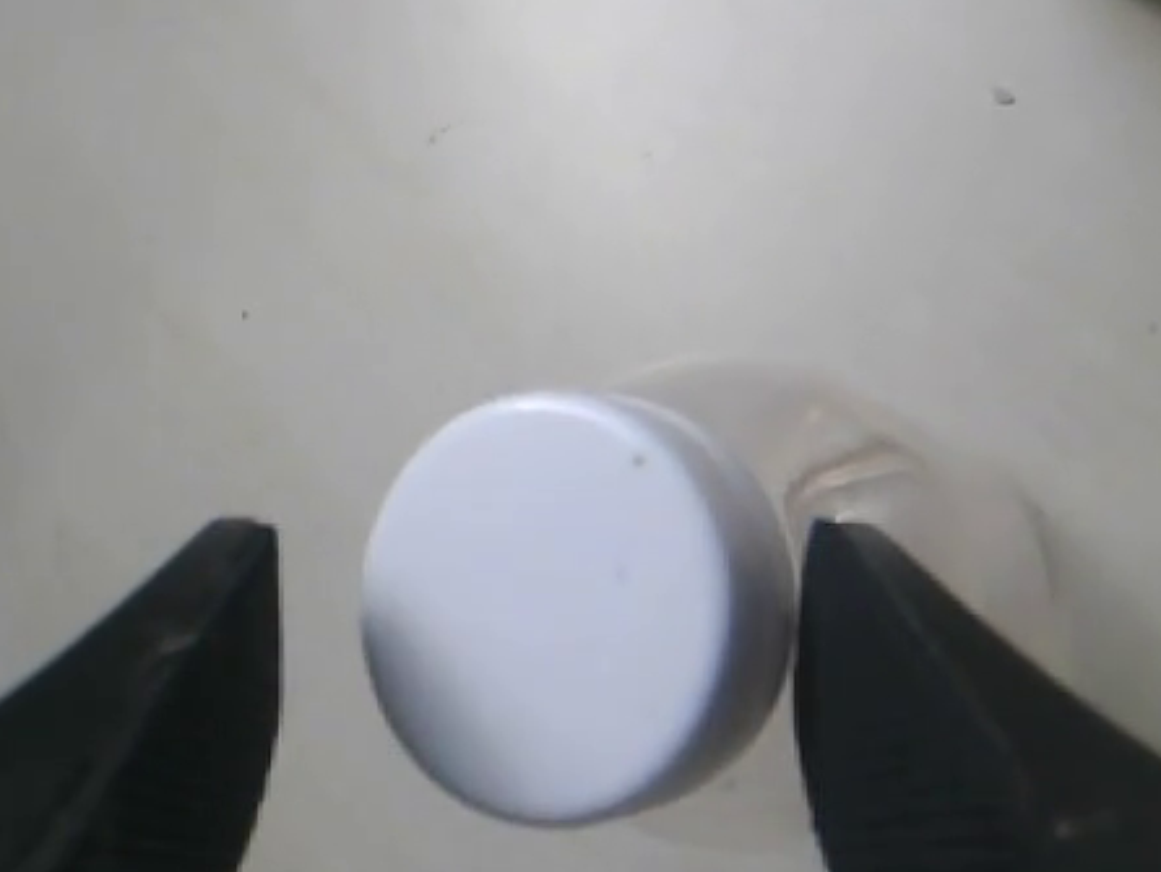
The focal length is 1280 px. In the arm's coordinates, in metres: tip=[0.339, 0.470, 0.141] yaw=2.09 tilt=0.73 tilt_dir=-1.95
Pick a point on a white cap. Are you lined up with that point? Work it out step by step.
White cap: pixel (571, 594)
Going straight down, the gripper lands at: (544, 610)
Offset right in the picture ≈ 0.007 m
Offset up in the picture ≈ 0.002 m
Picture right, in the arm's axes = (cos(yaw), sin(yaw)) = (cos(2.09), sin(2.09)) = (-0.496, 0.868)
Picture up, in the arm's axes = (-sin(yaw), cos(yaw)) = (-0.868, -0.496)
Move = offset right × picture right + offset up × picture up = 0.007 × (-0.496, 0.868) + 0.002 × (-0.868, -0.496) = (-0.005, 0.005) m
New position = tip + move = (0.339, 0.470) + (-0.005, 0.005) = (0.334, 0.475) m
Distance to move = √((-0.005)² + 0.005²) = 0.007 m
Lined up (within 0.02 m)? 0.007 < 0.02, so yes
